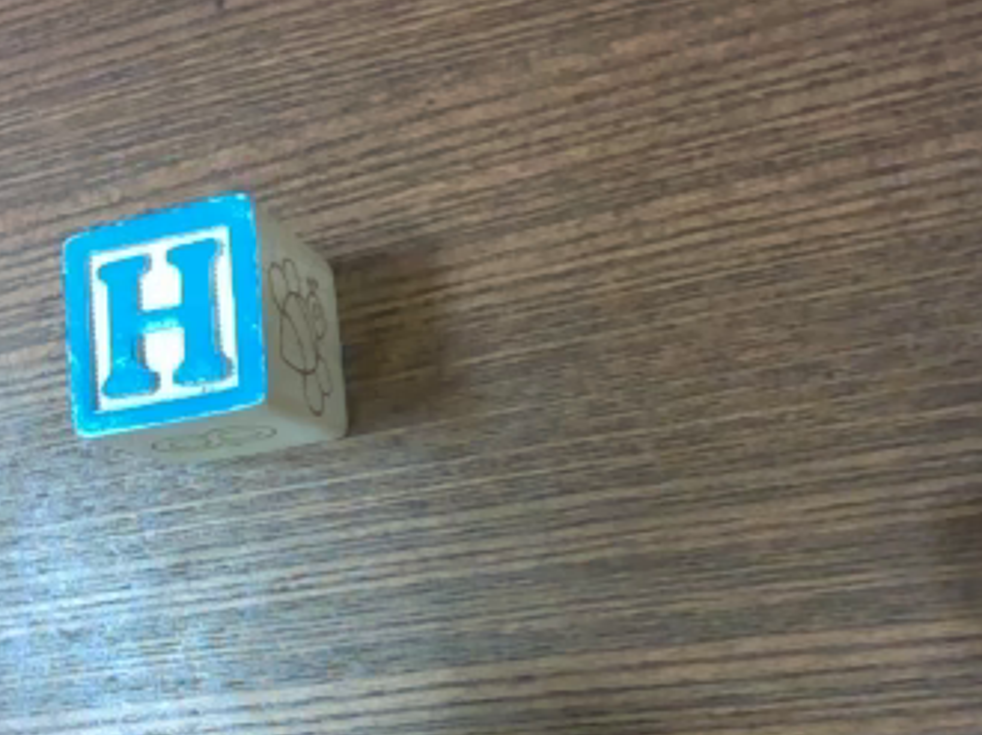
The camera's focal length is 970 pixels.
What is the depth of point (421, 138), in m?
0.159
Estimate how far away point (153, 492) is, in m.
0.165
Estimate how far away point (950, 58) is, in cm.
13.9
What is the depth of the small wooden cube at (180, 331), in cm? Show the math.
Actual size ≈ 3.9 cm
Edges: (70, 344), (333, 315)
Size in pixels = √((333 − 70)² + (344 − 315)²) = 265 px
Distance = focal length × actual size ÷ size in pixels = 970 × 3.9 ÷ 265 = 14.3 cm
